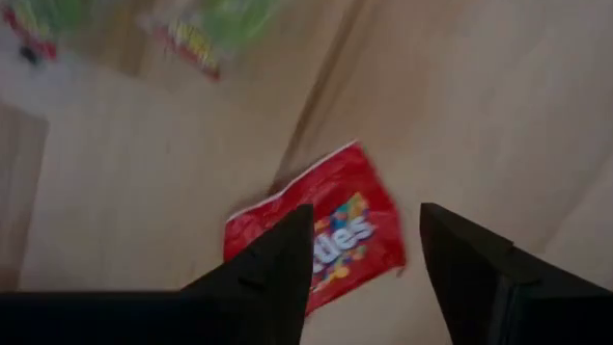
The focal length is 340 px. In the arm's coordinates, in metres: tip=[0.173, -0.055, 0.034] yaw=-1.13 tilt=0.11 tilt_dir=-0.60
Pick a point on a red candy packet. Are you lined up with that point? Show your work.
Red candy packet: pixel (358, 245)
Where the gripper would land: (346, 178)
Error right in the picture ≈ 0.005 m
Error up in the picture ≈ -0.031 m
Picture right, in the arm's axes = (cos(yaw), sin(yaw)) = (cos(-1.13), sin(-1.13)) = (0.427, -0.904)
Picture up, in the arm's axes = (-sin(yaw), cos(yaw)) = (0.904, 0.427)
Move = error right · picture right + error up · picture up = 0.005 · (0.427, -0.904) + (-0.031) · (0.904, 0.427) = (-0.026, -0.018) m
Goal = tip + move = (0.173, -0.055) + (-0.026, -0.018) = (0.147, -0.073) m
Distance to move = √((-0.026)² + (-0.018)²) = 0.032 m
Lined up (within 0.02 m)? 0.032 ≥ 0.02, so no
